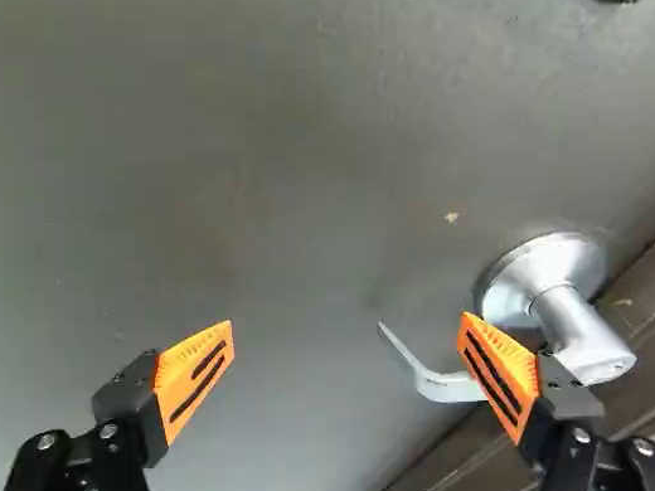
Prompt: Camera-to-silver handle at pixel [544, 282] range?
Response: 0.194 m

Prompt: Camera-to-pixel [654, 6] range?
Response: 0.126 m

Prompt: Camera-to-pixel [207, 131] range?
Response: 0.143 m

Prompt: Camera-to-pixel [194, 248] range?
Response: 0.174 m

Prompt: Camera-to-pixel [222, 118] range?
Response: 0.141 m

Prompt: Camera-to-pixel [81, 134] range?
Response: 0.140 m

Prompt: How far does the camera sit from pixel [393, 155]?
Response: 0.155 m

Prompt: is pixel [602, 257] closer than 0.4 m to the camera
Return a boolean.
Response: True

